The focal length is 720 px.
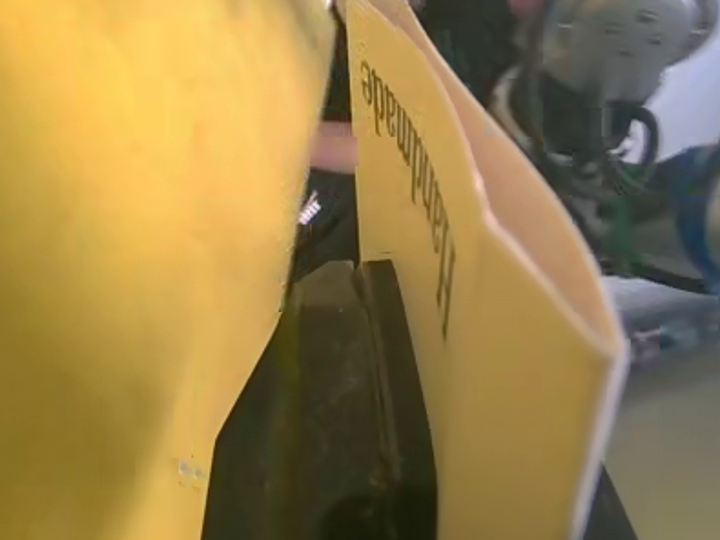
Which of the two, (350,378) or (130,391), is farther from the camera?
(130,391)

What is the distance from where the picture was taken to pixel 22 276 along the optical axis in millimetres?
119

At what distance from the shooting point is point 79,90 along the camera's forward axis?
0.478 feet

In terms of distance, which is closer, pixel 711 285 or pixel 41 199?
pixel 41 199

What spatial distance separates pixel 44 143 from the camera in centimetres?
13.2

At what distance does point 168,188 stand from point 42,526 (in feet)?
0.28

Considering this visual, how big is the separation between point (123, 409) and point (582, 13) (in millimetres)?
203

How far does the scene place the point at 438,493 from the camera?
5.8 cm

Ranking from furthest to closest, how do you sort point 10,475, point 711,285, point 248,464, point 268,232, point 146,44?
point 711,285 > point 268,232 > point 146,44 > point 10,475 > point 248,464

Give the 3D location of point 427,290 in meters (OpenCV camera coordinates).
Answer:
(0.006, 0.002, 0.065)

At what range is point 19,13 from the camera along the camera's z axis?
132 mm

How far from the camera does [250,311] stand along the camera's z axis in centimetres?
20.3

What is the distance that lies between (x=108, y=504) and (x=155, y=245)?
0.06m

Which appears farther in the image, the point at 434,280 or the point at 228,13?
the point at 228,13

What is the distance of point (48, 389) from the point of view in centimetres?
12.0

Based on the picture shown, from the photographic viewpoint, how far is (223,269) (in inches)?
7.56

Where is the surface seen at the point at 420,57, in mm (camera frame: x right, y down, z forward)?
(6, -20, 68)

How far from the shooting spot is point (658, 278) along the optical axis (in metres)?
0.31

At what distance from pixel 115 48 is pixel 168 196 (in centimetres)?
3.7

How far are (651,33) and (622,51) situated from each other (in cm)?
1.2

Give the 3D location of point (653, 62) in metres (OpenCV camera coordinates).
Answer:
(0.107, -0.076, 0.266)

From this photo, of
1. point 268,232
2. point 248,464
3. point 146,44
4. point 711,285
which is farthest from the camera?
point 711,285
